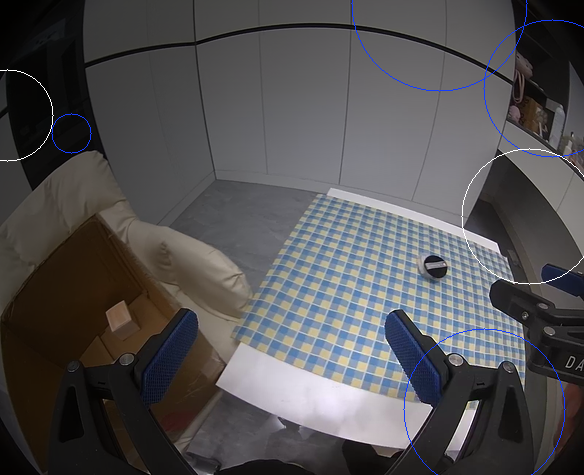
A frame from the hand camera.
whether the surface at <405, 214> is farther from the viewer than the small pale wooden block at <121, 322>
yes

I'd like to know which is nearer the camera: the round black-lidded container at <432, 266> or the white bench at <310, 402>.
the white bench

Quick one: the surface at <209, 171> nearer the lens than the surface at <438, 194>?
no

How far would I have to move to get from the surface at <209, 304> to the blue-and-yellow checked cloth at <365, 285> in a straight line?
around 0.284 m

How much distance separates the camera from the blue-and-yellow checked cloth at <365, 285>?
around 0.379 m

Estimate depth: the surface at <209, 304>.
around 0.384 m

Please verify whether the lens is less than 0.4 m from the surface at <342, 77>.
no

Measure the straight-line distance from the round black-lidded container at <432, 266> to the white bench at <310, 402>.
around 0.321 m

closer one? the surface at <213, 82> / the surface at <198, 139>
the surface at <213, 82>

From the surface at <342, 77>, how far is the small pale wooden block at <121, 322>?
around 1.251 m

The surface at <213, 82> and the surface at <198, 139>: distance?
around 0.390 m

